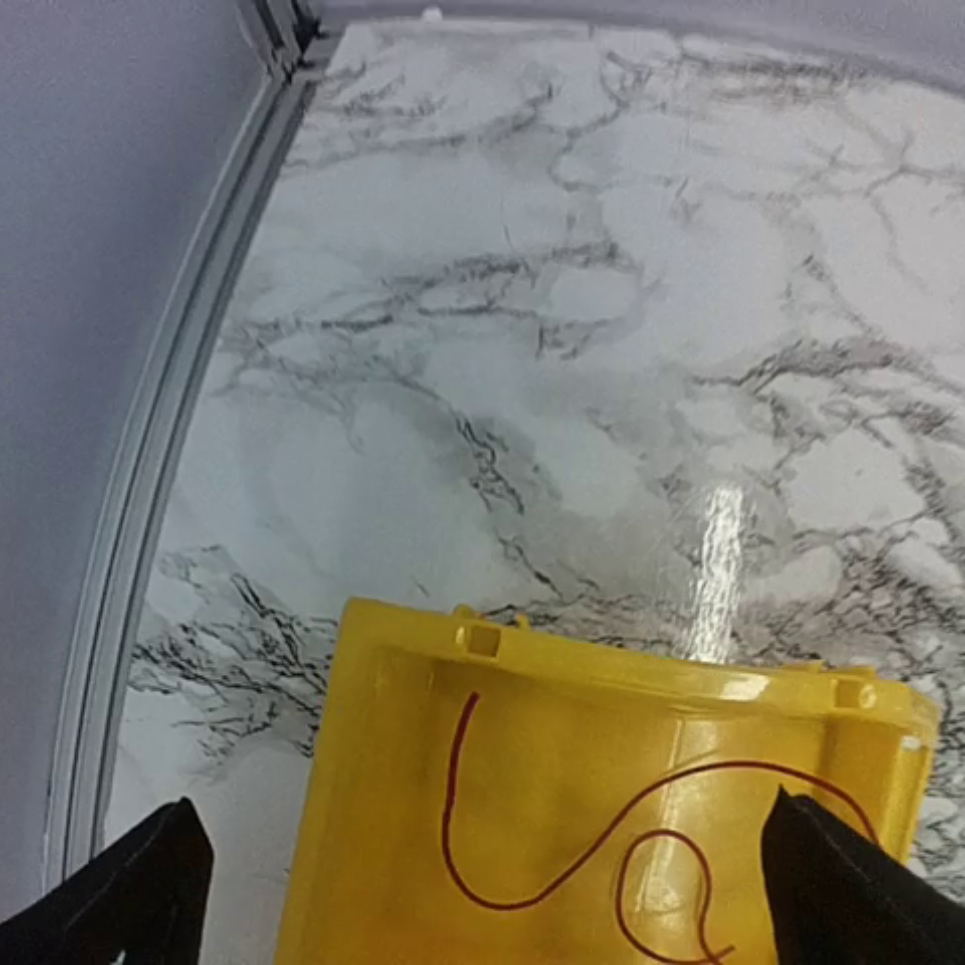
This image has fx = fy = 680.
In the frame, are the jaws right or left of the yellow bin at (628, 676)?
left
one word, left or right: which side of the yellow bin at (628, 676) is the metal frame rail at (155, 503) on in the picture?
left
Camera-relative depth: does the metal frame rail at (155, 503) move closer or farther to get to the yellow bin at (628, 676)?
closer
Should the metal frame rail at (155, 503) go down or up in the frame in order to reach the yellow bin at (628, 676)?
down
